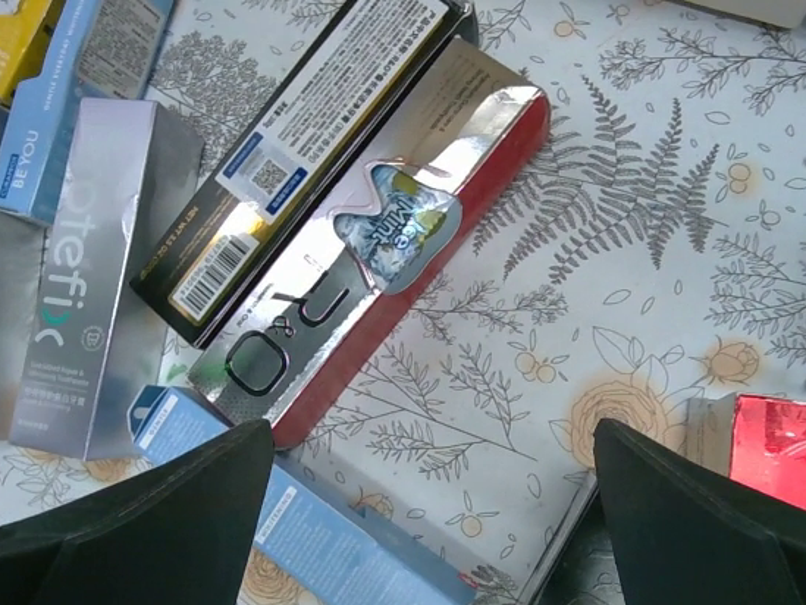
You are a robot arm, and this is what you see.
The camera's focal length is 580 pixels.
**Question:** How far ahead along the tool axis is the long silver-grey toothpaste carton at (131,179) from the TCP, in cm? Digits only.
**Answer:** 15.0

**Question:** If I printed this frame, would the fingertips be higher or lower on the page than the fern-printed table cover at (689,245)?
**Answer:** lower

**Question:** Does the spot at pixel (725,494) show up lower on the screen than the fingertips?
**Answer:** yes

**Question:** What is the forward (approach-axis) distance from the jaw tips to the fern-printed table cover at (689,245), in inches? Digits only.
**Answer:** 4.7

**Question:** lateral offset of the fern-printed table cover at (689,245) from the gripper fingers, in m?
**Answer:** right by 0.111

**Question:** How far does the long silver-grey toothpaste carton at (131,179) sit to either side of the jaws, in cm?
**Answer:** left by 14.0

